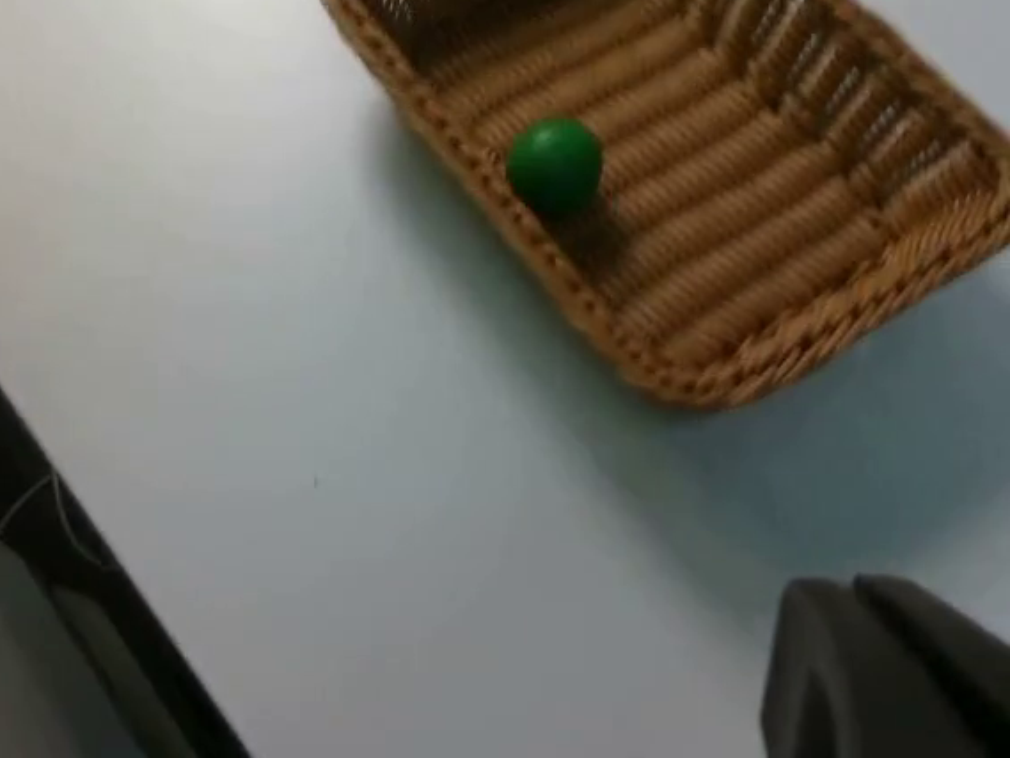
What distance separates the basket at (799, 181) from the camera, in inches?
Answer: It's 19.7 in away.
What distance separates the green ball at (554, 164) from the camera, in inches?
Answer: It's 18.0 in away.
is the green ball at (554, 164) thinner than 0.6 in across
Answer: no
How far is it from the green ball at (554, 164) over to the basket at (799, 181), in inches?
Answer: Best guess: 4.9 in.
